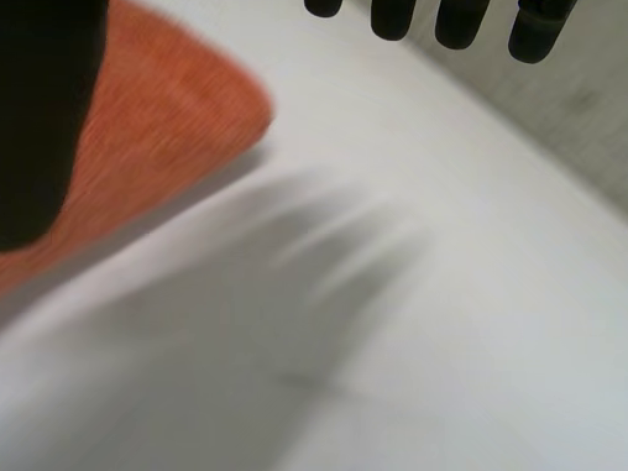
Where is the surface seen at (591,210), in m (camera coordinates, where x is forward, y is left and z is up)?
(0.523, -0.297, 0.027)

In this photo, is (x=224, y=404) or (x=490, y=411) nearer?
(x=224, y=404)

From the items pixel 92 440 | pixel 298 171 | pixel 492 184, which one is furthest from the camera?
pixel 492 184

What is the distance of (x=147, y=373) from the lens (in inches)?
6.61

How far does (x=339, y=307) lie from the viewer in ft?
0.761

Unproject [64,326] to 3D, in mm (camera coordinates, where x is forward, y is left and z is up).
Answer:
(165, 85, -31)

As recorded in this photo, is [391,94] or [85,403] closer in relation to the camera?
[85,403]

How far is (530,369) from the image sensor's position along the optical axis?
0.269 meters

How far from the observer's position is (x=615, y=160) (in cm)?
55.3

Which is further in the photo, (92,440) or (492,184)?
(492,184)

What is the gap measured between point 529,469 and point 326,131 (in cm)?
23.3

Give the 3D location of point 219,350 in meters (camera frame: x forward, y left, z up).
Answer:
(0.187, 0.036, -0.044)

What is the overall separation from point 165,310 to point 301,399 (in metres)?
0.062

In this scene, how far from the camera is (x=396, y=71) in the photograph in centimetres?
52.7

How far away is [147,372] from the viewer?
168 mm

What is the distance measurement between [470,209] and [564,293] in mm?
88

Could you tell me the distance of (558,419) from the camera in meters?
0.251

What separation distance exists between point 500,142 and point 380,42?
7.41 inches

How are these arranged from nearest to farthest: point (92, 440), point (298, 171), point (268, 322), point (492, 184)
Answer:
point (92, 440), point (268, 322), point (298, 171), point (492, 184)

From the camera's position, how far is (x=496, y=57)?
1.929 ft

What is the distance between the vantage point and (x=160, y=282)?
195 millimetres

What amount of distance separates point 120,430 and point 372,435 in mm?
94

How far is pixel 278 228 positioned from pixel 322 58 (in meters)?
0.246
